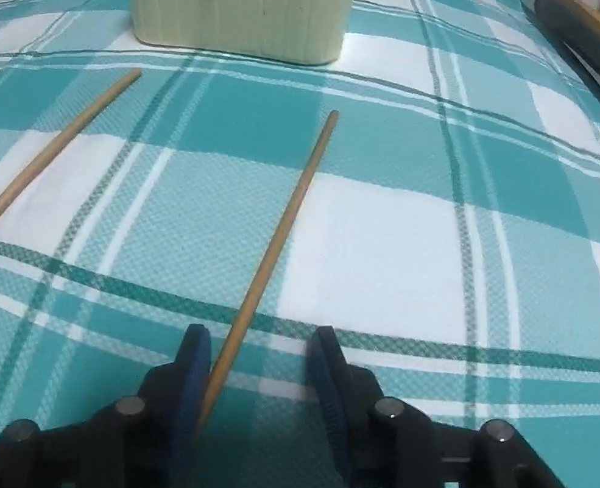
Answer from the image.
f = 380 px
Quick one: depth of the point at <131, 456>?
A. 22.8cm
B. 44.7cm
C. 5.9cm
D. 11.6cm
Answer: C.
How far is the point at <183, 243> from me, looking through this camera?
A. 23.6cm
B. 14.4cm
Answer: B.
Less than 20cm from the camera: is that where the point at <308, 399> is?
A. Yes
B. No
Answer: A.
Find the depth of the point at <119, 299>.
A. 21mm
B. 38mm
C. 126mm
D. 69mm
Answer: C.
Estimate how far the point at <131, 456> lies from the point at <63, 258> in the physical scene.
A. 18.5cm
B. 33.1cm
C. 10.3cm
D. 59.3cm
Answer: C.
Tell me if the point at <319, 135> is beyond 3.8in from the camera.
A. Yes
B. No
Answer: A.
